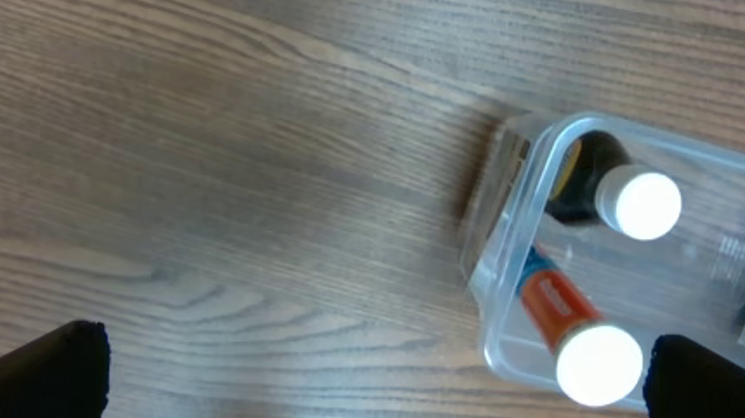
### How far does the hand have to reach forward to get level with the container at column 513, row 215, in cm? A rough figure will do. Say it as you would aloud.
sixteen centimetres

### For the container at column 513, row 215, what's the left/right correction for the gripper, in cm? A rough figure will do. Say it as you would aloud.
right by seven centimetres

